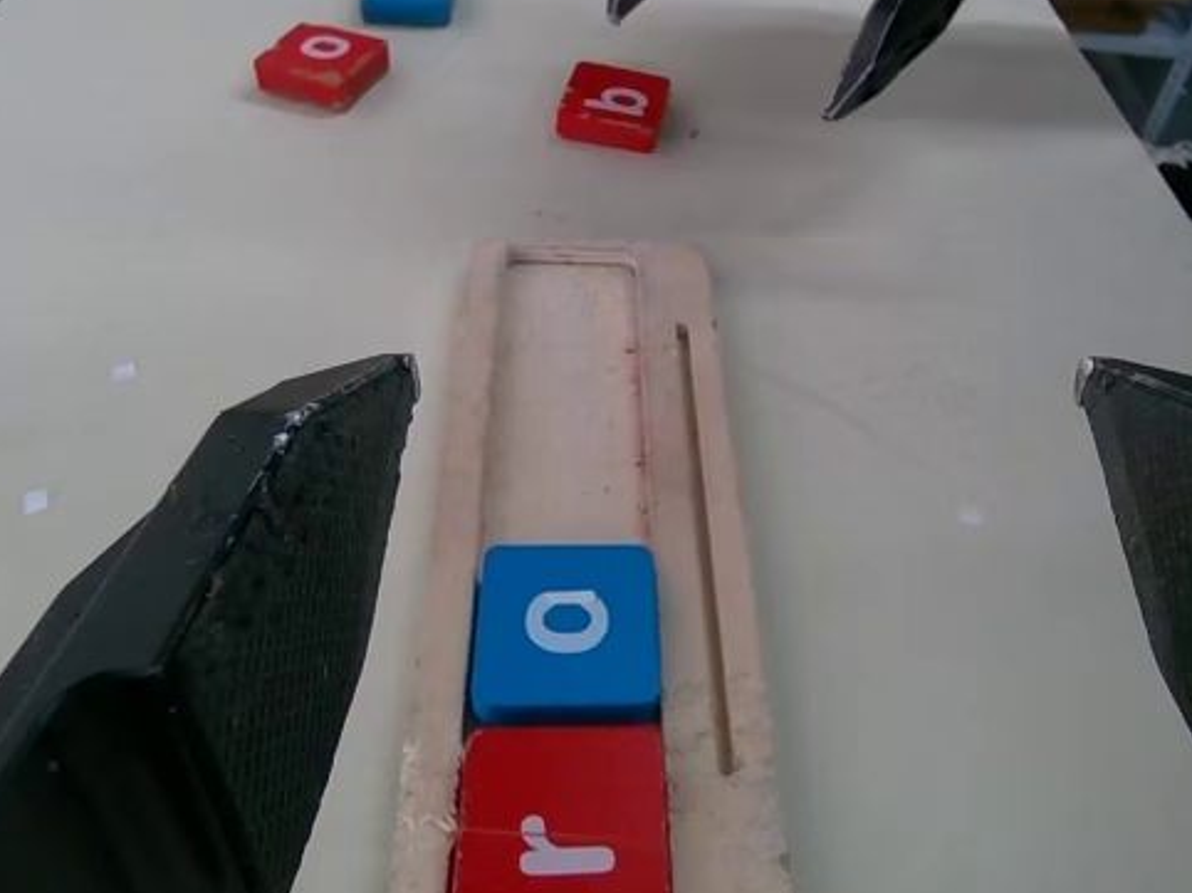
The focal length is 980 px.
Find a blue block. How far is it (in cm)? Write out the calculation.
Location: (570, 612)
Endpoints: (476, 634), (659, 634)
Size in pixels = 659 - 476 = 183 px
Physical size ~ 3.1 cm
Distance = focal length * physical size / size in pixels = 980 * 3.1 / 183 = 16.6 cm
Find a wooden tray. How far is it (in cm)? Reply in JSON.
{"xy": [587, 404], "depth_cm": 21.2}
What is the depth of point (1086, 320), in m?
0.257
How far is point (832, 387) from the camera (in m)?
0.228
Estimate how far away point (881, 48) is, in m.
0.252
